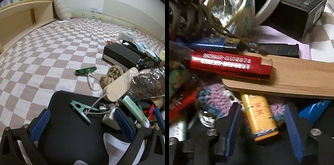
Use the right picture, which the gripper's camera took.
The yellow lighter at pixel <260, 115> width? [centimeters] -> I'd say 2.3 centimeters.
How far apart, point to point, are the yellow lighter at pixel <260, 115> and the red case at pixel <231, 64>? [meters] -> Around 0.052 meters.
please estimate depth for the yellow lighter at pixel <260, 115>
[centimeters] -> The yellow lighter at pixel <260, 115> sits about 11.7 centimeters away.
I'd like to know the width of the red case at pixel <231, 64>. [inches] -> 0.8 inches or so.
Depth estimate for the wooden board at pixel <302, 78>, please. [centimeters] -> 12.9 centimeters from the camera.
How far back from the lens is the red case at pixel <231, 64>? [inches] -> The camera is 4.7 inches from the red case at pixel <231, 64>.
